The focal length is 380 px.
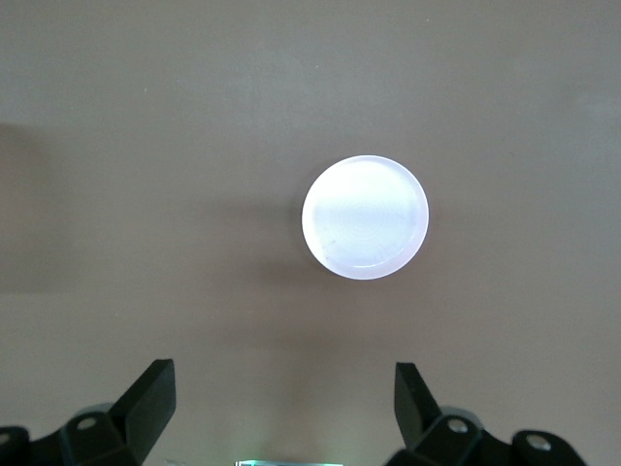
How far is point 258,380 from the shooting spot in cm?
62.8

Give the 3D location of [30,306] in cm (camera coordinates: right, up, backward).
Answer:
(-45.2, -11.5, -59.5)

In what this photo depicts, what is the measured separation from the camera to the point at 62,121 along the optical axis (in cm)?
53.1

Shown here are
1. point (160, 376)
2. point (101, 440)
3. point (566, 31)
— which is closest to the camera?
point (101, 440)

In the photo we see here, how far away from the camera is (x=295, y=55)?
0.52 m

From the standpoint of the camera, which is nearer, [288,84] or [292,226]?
[288,84]

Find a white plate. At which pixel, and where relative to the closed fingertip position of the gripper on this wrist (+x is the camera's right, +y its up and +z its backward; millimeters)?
(365, 217), offset (89, 85, -400)

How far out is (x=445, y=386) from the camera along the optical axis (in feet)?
2.08

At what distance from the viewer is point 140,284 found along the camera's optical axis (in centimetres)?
58.8

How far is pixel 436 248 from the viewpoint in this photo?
57.9 centimetres

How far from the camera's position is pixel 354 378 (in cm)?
62.9

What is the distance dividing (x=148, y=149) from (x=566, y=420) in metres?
0.82

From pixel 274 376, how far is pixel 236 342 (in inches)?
3.43

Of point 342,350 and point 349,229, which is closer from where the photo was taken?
point 349,229

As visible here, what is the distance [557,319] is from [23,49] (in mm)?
892

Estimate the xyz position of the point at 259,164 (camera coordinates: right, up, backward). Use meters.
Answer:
(-0.078, 0.102, -0.548)

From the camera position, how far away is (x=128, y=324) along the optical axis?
0.60 metres

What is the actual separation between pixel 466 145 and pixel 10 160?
665 mm
